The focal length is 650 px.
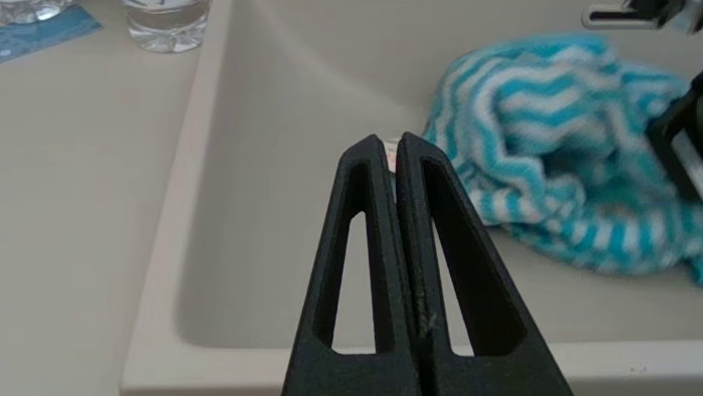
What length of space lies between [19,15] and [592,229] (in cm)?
43.3

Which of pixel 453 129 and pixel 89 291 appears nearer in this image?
pixel 89 291

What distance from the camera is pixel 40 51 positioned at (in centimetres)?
46.5

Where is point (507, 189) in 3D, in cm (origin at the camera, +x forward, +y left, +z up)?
(37.8, -8.9, 0.5)

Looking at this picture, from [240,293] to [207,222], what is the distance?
0.167 feet

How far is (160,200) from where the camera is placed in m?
0.358

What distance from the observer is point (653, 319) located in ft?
1.276

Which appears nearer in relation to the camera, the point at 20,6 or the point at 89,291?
the point at 89,291

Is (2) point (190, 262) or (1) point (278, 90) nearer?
(2) point (190, 262)

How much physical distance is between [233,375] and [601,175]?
0.866 feet

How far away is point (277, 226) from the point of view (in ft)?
1.187

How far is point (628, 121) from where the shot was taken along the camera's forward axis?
0.368 metres

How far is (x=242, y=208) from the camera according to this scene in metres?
0.328

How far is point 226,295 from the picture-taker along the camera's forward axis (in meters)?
0.292

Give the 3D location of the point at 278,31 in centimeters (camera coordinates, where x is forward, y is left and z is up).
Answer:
(47.1, 5.3, 12.0)

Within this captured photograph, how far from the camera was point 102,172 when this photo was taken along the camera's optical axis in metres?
0.374

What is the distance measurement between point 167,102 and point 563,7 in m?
0.292

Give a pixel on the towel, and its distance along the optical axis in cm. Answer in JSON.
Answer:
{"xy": [552, 148], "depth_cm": 37.8}
